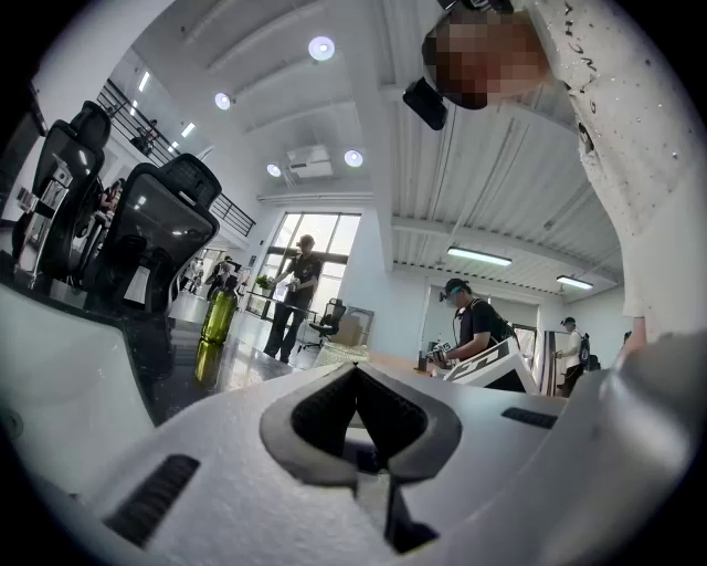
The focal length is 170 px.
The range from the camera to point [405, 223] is 8.4 feet.
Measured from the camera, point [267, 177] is 16.5 feet away.
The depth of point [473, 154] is 4.2 feet.
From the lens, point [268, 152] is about 13.2 feet away.
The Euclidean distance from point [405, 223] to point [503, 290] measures 10.4 feet.
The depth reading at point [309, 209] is 17.1 feet.
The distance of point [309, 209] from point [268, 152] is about 7.5 feet.
